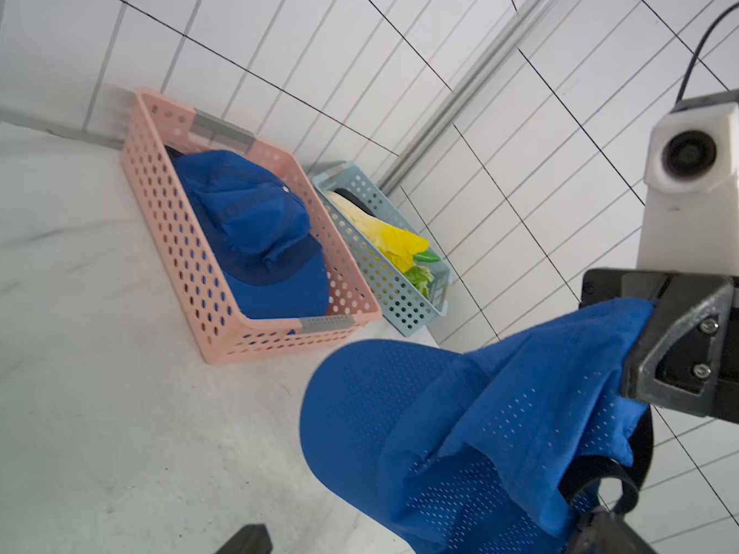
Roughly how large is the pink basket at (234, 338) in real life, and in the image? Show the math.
Real size ≈ 29.0 cm
Opposite edges: (196, 110), (299, 350)
Size in the image = √((299 - 196)² + (350 - 110)²) = 261 px
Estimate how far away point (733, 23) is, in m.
0.533
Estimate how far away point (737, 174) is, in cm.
15.7
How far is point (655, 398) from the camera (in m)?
0.148
